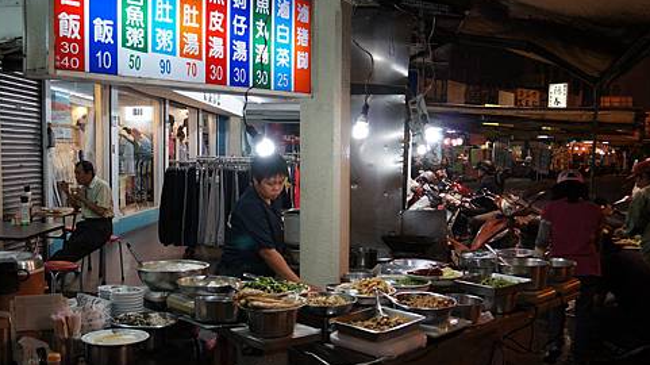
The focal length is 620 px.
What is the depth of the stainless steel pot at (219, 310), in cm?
397.7
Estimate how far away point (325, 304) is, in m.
4.355
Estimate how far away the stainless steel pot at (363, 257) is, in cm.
791.4
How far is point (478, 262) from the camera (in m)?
5.996
